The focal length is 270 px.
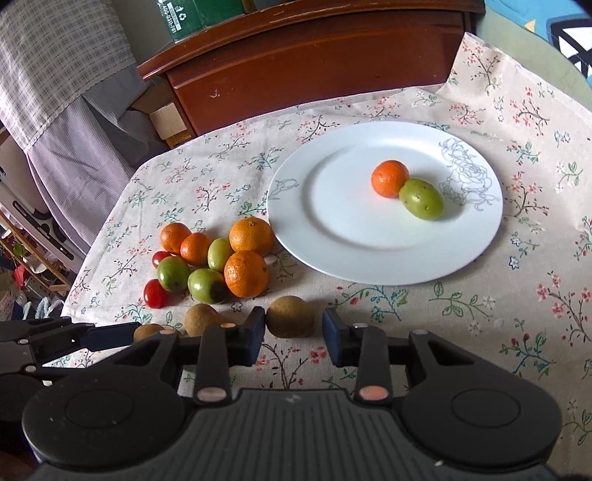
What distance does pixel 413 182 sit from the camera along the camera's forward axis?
0.186 metres

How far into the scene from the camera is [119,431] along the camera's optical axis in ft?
0.126

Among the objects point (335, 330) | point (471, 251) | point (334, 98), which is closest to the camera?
point (335, 330)

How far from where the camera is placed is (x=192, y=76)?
1.055 ft

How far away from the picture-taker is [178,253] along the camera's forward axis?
241mm

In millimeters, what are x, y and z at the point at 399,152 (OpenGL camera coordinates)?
(108, 97, -251)

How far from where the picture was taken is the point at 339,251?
0.624 ft

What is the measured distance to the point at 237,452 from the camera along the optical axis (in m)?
0.040

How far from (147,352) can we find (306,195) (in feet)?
0.640

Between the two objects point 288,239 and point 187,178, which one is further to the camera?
point 187,178

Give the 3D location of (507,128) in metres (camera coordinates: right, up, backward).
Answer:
(0.253, 0.142, -0.226)

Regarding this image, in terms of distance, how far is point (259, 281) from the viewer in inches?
7.30

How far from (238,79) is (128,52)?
0.450 meters

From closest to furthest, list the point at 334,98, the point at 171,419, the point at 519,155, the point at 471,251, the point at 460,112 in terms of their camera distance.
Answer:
the point at 171,419
the point at 471,251
the point at 519,155
the point at 460,112
the point at 334,98

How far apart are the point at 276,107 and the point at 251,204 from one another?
0.190m

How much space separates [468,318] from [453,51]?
14.04 inches

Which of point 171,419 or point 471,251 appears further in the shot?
point 471,251

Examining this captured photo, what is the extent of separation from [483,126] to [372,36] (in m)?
0.179

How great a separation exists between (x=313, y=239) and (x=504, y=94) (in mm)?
293

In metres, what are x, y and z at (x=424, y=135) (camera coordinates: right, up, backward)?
(0.138, 0.117, -0.245)

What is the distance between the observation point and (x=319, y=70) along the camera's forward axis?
1.035 ft

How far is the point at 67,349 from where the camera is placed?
14.1cm

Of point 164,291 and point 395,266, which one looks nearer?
point 395,266
